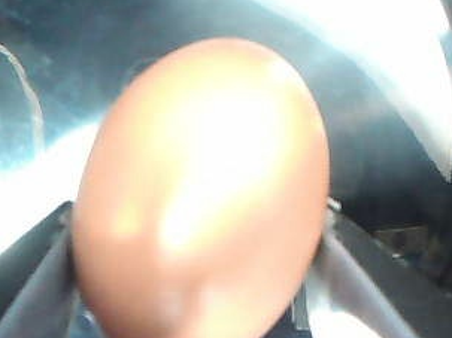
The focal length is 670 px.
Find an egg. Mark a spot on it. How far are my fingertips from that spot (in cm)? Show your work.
Where the fingertips would meet: at (200, 216), depth ≈ 13.4 cm
Egg: at (197, 219), depth ≈ 9.7 cm
Ahead = object depth − fingertip depth = 9.7 − 13.4 = -3.7 cm
Right of the fingertips ≈ 0.0 cm
Down from the fingertips ≈ -0.7 cm
Straight-line distance = √(ahead² + right² + down²) = √((-3.7)² + 0.0² + (-0.7)²) = 3.8 cm
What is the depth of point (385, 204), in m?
0.175
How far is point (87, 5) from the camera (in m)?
0.177
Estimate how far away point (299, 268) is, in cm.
10.8
